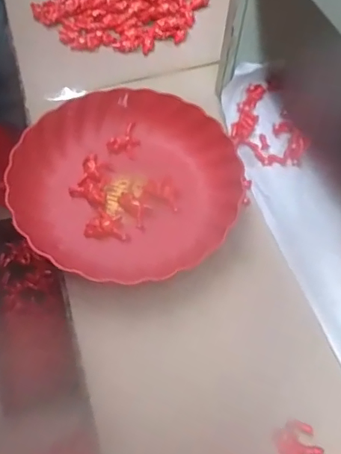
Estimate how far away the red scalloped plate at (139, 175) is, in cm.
54.7
